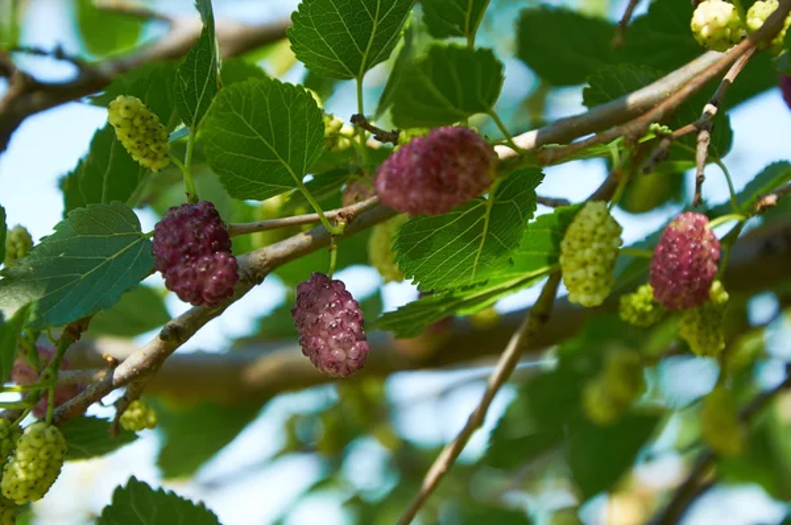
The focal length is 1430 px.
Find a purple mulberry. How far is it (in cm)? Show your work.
Pixel: (437, 172)
Opposite edges: (377, 193), (493, 151)
Span in the image = √((493 − 377)² + (193 − 151)²) = 123 px
Real span ≈ 2.1 cm
Distance from the camera = focal length × real span ÷ span in the image = 1430 × 2.1 ÷ 123 = 24.4 cm
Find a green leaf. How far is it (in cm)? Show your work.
Pixel: (450, 305)
Opposite edges: (368, 329), (545, 273)
Span in the image = √((545 − 368)² + (329 − 273)²) = 186 px
Real span ≈ 4.1 cm
Distance from the camera = focal length × real span ÷ span in the image = 1430 × 4.1 ÷ 186 = 31.5 cm
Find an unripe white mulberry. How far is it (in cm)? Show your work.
Pixel: (589, 255)
Opposite edges: (584, 305), (596, 201)
Span in the image = √((596 − 584)² + (305 − 201)²) = 105 px
Real span ≈ 2.1 cm
Distance from the camera = focal length × real span ÷ span in the image = 1430 × 2.1 ÷ 105 = 28.6 cm
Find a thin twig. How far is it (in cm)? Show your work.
Pixel: (299, 219)
Opposite edges: (228, 232), (377, 203)
Span in the image = √((377 − 228)² + (232 − 203)²) = 152 px
Real span ≈ 2.9 cm
Distance from the camera = focal length × real span ÷ span in the image = 1430 × 2.9 ÷ 152 = 27.3 cm
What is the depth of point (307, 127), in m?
0.278
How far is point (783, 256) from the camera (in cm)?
42.6
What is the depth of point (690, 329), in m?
0.318
